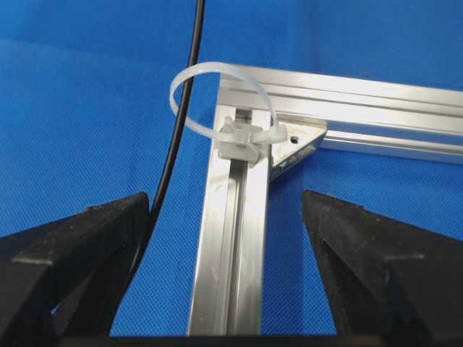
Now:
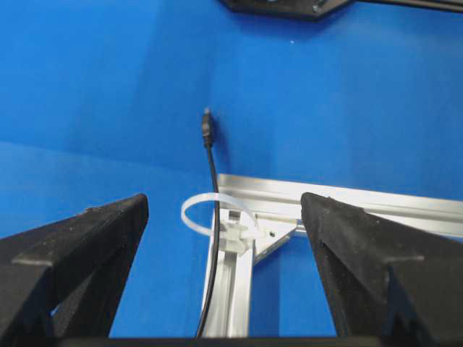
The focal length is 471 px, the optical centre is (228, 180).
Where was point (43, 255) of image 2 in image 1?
on the gripper
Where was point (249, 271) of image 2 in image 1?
[264, 189]
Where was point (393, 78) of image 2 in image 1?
out of view
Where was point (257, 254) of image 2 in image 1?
[274, 165]
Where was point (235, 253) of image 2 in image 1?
[245, 162]
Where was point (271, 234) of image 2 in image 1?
[293, 140]
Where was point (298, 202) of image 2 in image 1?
[329, 99]
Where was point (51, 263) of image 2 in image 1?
on the gripper
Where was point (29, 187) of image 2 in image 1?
out of view
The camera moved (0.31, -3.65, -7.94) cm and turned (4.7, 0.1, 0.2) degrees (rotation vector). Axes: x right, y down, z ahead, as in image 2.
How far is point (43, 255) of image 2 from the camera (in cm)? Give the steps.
Same point in image 1: it moves with the camera, so can't triangulate
Depth by eye: about 9.6 cm
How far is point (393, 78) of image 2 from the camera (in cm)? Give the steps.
Same point in image 1: out of view, so can't triangulate
Depth by eye: about 42.4 cm
